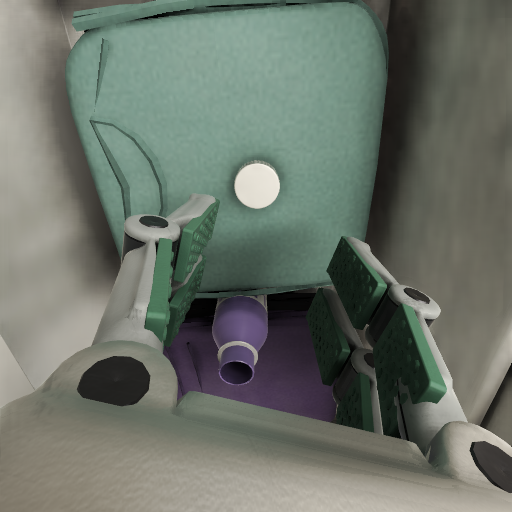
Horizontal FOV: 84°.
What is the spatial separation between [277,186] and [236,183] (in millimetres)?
30

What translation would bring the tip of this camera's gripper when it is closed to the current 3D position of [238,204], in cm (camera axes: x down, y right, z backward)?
(-5.3, -1.9, -10.2)

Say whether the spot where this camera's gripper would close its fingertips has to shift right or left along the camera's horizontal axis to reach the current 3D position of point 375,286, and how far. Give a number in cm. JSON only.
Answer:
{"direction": "right", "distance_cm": 3.6}

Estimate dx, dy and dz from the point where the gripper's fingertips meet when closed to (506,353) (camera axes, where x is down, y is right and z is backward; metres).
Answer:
(0.037, 0.116, -0.007)

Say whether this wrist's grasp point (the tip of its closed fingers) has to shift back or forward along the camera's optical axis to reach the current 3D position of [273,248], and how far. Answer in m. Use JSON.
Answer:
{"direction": "forward", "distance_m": 0.120}

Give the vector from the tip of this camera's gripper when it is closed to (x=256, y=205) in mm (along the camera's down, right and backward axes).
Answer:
(-49, -4, -86)

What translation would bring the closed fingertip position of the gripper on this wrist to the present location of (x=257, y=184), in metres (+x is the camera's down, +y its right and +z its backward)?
(-0.063, -0.004, -0.078)

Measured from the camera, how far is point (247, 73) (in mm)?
186

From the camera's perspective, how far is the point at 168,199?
0.228 meters

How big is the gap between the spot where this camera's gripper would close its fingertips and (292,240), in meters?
0.122

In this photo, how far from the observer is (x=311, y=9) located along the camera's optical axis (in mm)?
175

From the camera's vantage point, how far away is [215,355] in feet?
1.150

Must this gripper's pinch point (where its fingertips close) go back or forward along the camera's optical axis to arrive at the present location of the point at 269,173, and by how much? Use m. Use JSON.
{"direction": "forward", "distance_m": 0.075}

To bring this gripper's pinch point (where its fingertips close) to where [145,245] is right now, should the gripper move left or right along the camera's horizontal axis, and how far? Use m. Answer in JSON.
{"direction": "left", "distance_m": 0.035}

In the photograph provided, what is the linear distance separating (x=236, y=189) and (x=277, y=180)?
3.1 centimetres

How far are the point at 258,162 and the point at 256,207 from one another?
0.108ft

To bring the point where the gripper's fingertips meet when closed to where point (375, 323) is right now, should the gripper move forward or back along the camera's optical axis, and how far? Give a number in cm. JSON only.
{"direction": "back", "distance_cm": 3.3}

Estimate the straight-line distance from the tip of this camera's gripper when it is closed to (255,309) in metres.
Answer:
0.135

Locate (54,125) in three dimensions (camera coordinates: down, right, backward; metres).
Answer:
(-0.104, -0.160, -0.223)

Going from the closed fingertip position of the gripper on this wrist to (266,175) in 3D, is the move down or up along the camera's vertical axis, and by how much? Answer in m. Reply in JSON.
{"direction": "up", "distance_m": 0.069}
